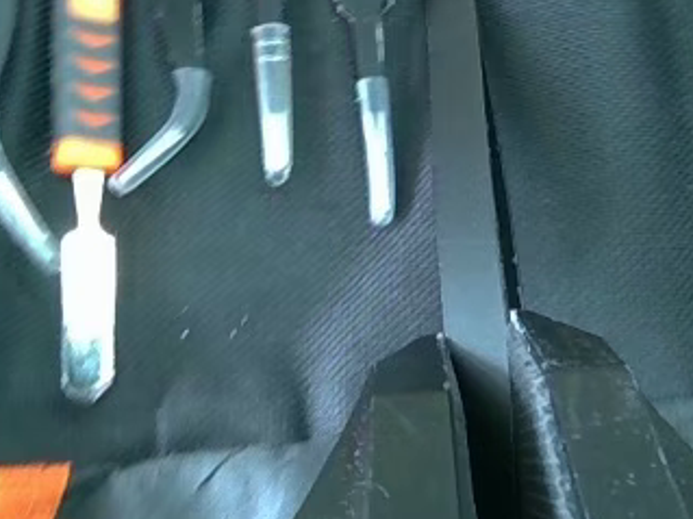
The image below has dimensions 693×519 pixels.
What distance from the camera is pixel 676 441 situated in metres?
0.068

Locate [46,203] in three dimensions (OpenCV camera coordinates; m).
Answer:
(-0.044, -0.008, 0.129)

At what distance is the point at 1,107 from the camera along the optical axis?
0.435 feet

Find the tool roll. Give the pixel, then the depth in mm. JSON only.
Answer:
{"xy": [681, 270], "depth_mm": 119}

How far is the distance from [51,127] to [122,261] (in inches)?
0.99

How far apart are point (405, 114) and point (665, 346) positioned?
2.01 inches

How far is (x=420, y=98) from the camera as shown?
0.130 metres

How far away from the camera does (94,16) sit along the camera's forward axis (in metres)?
0.136

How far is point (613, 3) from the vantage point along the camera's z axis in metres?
0.132

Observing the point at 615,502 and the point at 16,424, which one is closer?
the point at 615,502

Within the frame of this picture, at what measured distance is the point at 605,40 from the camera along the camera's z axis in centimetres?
13.0

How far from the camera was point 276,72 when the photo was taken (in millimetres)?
132

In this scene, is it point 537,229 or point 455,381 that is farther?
point 537,229

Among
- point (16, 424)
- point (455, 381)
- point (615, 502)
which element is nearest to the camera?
point (615, 502)

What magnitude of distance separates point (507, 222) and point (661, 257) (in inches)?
0.89

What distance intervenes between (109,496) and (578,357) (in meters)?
0.068

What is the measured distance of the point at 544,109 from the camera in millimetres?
128

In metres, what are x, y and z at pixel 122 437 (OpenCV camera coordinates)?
(-0.030, 0.024, 0.118)
